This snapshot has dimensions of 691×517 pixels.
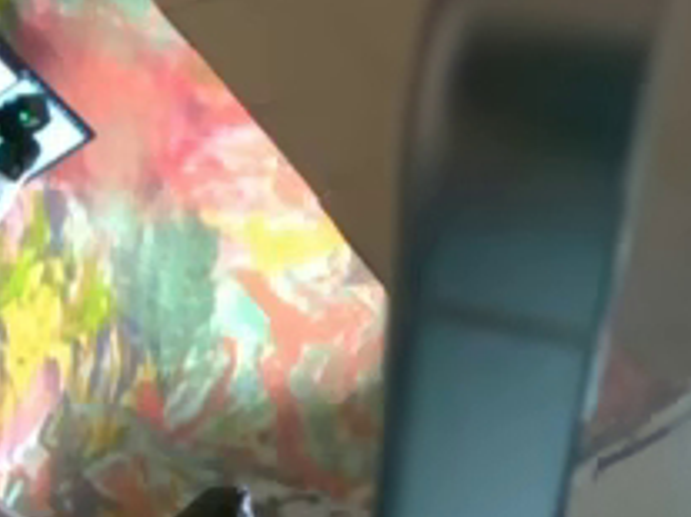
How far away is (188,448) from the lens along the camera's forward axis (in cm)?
313.0

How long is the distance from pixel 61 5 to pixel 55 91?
197 mm

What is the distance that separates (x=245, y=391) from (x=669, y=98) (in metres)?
2.237

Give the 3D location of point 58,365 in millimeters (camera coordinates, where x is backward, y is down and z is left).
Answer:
(-2978, 269, 732)

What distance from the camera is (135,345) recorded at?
2938 millimetres

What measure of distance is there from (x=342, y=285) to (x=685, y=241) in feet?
6.057

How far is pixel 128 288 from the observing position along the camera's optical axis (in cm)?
283.5

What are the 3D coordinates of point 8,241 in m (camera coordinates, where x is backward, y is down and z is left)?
(-2.770, -0.048, 0.806)

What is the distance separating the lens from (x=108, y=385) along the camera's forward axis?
301.4 cm

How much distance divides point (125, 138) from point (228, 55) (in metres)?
1.682

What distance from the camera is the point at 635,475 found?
3024 mm

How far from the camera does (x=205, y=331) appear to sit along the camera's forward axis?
2.903m

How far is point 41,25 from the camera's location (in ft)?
8.049

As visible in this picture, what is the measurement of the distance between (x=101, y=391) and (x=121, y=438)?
0.551 ft

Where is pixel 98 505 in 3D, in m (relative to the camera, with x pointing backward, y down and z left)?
(-3.244, 0.686, 0.678)

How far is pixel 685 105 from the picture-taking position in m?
0.903

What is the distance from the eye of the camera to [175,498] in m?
3.226

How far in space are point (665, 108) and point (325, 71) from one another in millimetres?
300
